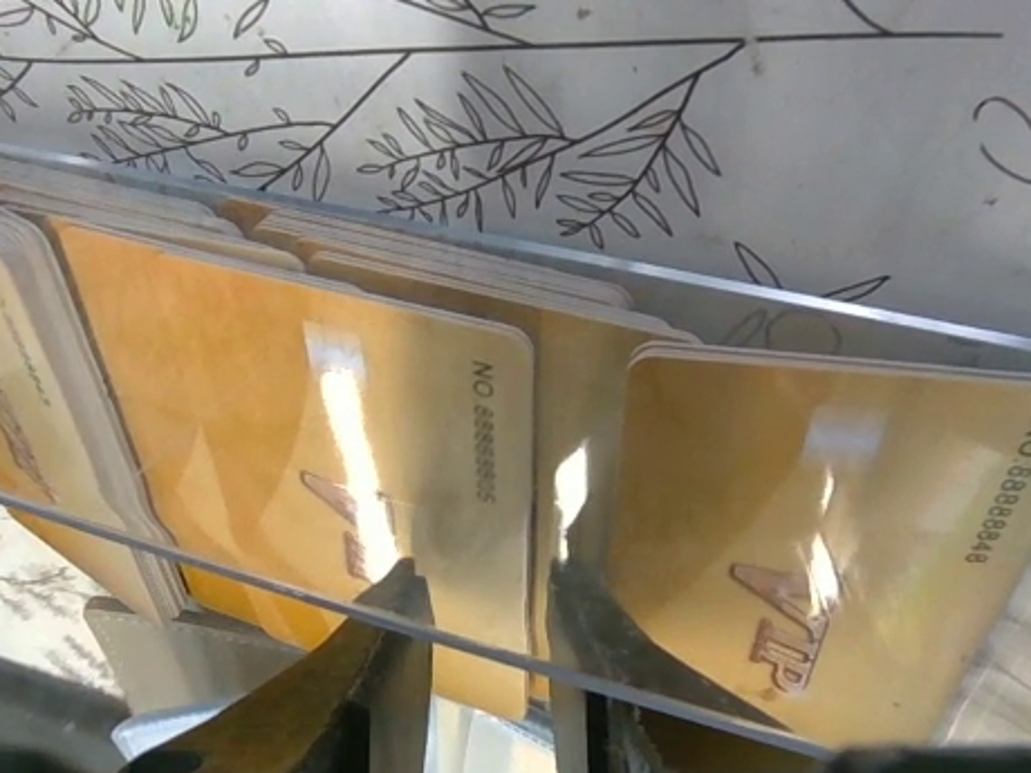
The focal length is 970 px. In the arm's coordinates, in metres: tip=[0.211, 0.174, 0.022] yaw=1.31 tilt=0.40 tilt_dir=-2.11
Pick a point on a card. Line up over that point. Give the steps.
Card: pixel (843, 487)
Going straight down, the gripper lands at: (533, 496)
Error right in the image ≈ 0.046 m
Error up in the image ≈ 0.031 m
Image right, in the arm's axes = (cos(yaw), sin(yaw)) = (cos(1.31), sin(1.31)) = (0.258, 0.966)
Image up, in the arm's axes = (-sin(yaw), cos(yaw)) = (-0.966, 0.258)
Move = error right × image right + error up × image up = 0.046 × (0.258, 0.966) + 0.031 × (-0.966, 0.258) = (-0.018, 0.052) m
New position = tip + move = (0.211, 0.174) + (-0.018, 0.052) = (0.193, 0.226) m
Length of the move = √((-0.018)² + 0.052²) = 0.055 m
Lined up before the move (within 0.02 m)? 0.055 ≥ 0.02, so no
